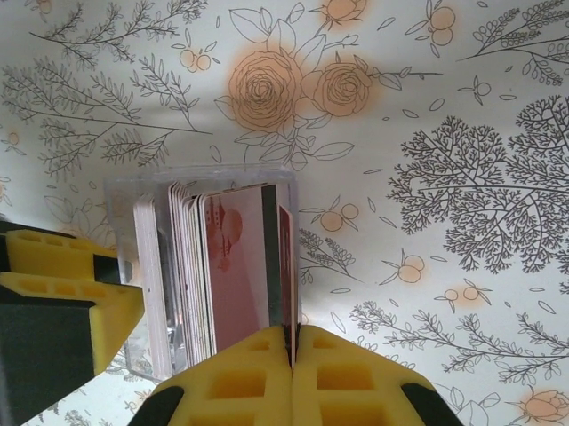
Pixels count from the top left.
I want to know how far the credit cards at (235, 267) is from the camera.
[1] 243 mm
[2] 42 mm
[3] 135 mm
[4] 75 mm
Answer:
3
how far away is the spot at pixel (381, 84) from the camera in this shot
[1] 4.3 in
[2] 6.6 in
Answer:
2
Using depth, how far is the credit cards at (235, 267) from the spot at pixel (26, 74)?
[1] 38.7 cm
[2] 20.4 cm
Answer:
2
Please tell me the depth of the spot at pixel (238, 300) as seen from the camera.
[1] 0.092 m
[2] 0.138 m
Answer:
2
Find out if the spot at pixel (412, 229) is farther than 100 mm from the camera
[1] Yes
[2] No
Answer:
1
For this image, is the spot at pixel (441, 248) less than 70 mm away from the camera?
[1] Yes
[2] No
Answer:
2
